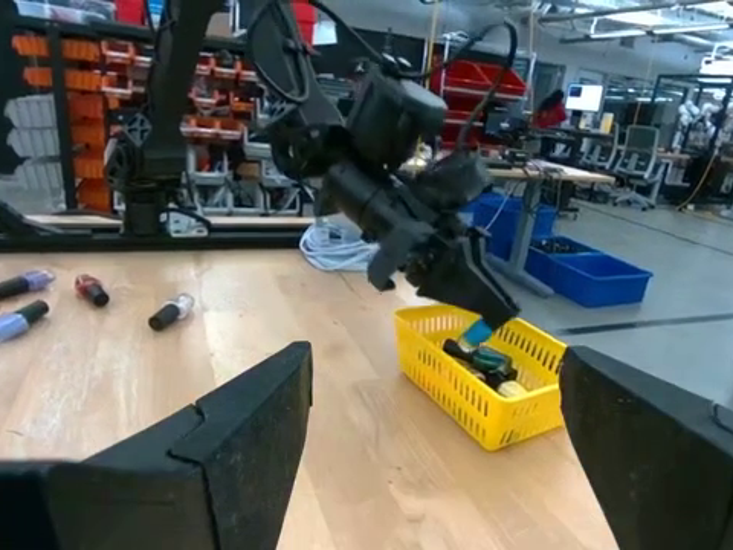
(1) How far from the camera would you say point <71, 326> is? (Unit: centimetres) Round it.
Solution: 48 centimetres
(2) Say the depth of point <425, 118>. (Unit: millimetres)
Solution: 400 millimetres
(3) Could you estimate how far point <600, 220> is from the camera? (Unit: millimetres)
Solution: 4943 millimetres
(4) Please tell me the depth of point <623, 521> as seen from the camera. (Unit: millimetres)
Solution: 80 millimetres
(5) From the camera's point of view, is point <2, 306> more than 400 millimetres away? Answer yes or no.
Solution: Yes
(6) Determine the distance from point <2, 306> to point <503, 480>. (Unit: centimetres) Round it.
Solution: 50 centimetres
